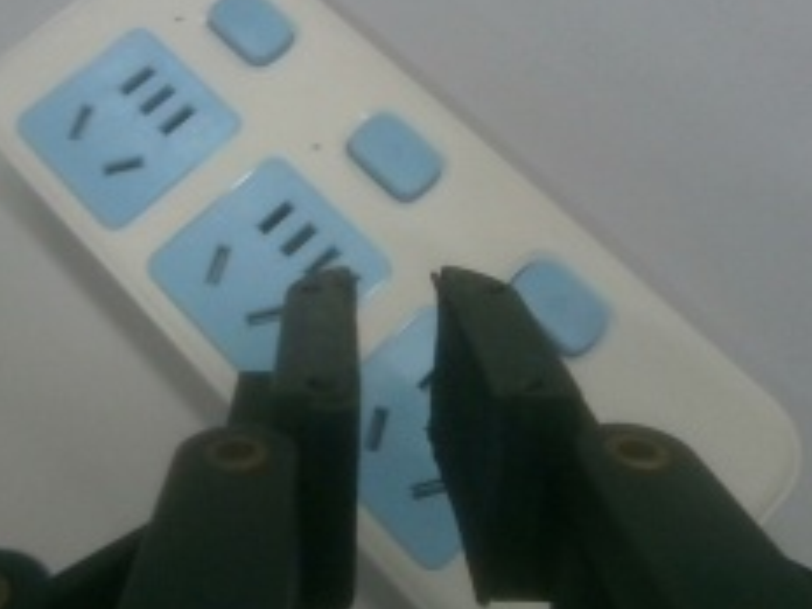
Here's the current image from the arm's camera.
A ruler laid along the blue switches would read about 1.9 centimetres.
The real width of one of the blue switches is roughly 1.3 centimetres.
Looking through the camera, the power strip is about 14.6 centimetres away.
